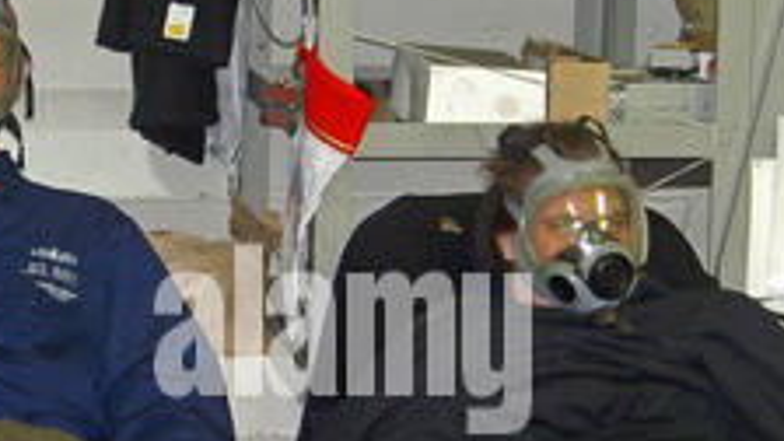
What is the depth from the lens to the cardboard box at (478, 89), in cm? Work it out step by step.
Edge pixels: (391, 82), (546, 93)
True size across the line of sight ≈ 27.9 cm
Apparent size = sqrt((546 - 391)^2 + (93 - 82)^2) = 155 px
Focal length ≈ 2410 px
Depth = focal length * true size / apparent size = 2410 * 27.9 / 155 = 433.8 cm
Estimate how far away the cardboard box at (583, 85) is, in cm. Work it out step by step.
Edge pixels: (546, 89), (612, 89)
True size across the line of sight ≈ 11.6 cm
Apparent size = 612 - 546 = 66 px
Depth = focal length * true size / apparent size = 2410 * 11.6 / 66 = 423.6 cm
